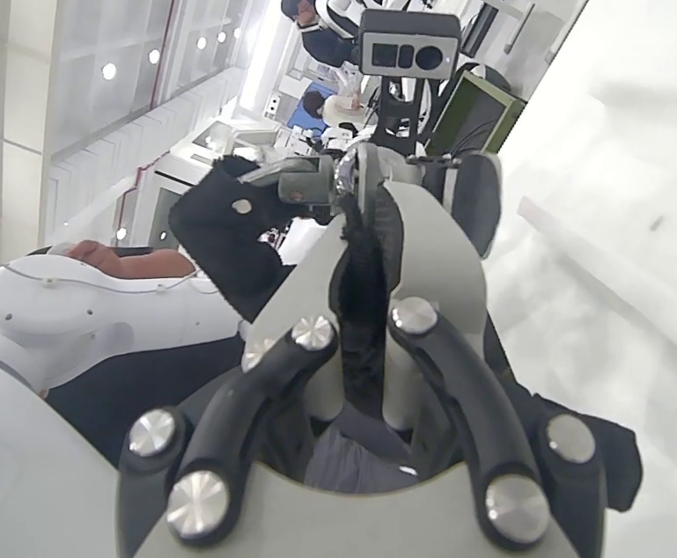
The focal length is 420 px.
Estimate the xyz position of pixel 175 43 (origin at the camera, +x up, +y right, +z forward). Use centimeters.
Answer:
(306.3, -214.7, 523.1)

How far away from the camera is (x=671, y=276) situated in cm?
26.4

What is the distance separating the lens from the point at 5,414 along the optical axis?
32.1 centimetres

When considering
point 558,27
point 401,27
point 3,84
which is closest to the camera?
point 401,27

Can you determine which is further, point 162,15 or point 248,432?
point 162,15

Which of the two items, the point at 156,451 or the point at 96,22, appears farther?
the point at 96,22

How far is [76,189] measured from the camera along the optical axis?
4570 millimetres

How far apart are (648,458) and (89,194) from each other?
218.62 inches

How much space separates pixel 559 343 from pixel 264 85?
6.288 meters

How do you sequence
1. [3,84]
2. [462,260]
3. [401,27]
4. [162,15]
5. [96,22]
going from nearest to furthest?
[462,260] < [401,27] < [3,84] < [96,22] < [162,15]

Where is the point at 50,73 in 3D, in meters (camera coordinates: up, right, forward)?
(1.633, -2.321, 3.229)

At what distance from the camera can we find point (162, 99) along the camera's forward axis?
218.66 inches

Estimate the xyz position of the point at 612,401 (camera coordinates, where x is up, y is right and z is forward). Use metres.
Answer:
(-0.090, 0.198, 0.303)

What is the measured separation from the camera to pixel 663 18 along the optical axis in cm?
34.3

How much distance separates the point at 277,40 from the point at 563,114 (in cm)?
614.9

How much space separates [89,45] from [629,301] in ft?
16.996

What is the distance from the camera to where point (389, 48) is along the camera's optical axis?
0.257 meters

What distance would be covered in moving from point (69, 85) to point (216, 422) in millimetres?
5140

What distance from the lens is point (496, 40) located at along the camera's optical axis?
2.747m

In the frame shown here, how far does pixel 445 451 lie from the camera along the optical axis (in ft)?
0.261

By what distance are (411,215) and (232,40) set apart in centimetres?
674.7

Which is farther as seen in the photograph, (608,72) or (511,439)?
(608,72)

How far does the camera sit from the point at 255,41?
570.7 cm
